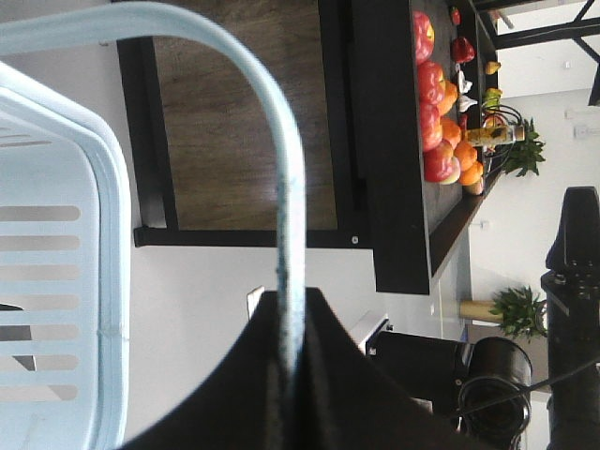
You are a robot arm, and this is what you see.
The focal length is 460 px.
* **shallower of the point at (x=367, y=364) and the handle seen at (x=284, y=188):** The point at (x=367, y=364).
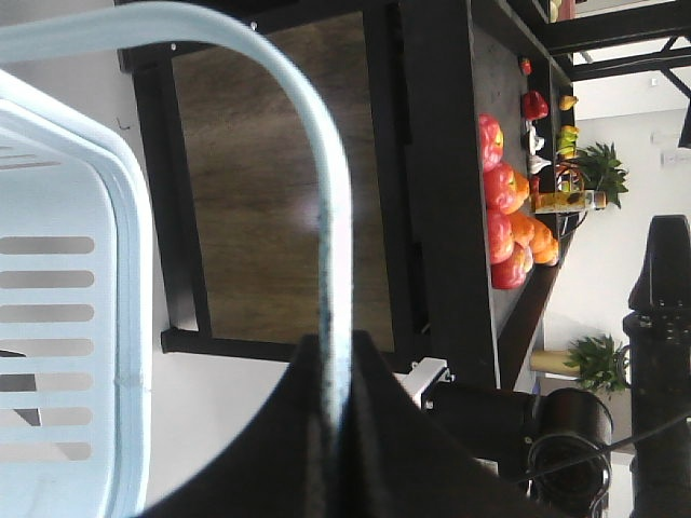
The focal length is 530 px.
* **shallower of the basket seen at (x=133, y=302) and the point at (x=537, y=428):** The basket seen at (x=133, y=302).
